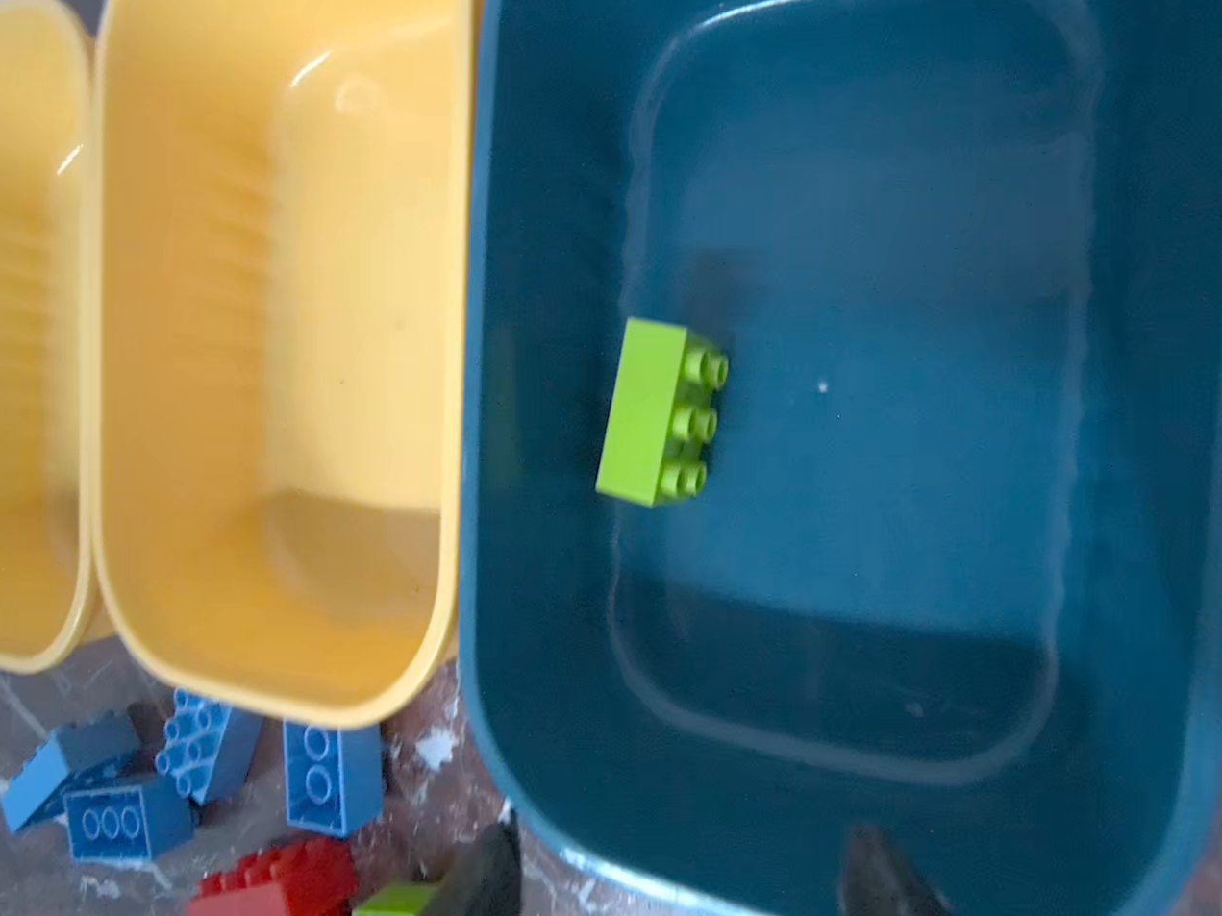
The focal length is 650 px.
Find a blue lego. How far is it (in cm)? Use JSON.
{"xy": [84, 755], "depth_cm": 31.3}
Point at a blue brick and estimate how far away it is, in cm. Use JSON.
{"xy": [211, 735], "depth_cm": 28.4}
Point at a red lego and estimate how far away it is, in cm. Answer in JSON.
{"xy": [283, 888], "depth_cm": 25.3}
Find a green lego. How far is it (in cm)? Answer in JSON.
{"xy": [673, 371], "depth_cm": 18.1}
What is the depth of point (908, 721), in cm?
18.9
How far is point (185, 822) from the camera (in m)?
0.310
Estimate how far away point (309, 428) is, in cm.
27.8
